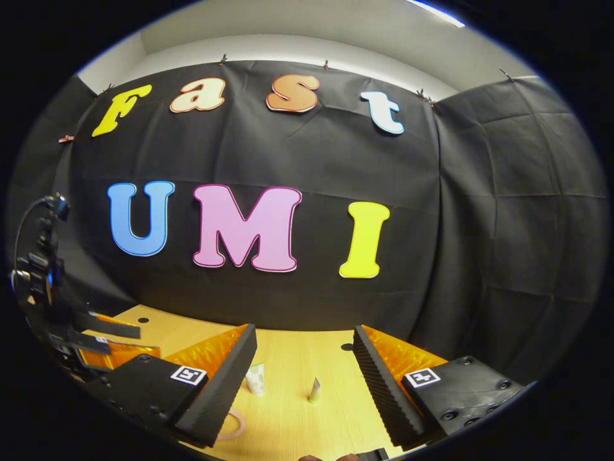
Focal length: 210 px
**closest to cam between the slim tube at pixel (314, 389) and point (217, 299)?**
the slim tube at pixel (314, 389)

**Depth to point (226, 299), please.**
65.6 centimeters

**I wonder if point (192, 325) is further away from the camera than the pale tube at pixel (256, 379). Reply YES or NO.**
YES

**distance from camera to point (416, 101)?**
76.2 centimeters

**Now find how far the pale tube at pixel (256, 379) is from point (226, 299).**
37.9 centimeters

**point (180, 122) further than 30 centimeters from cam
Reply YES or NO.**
YES

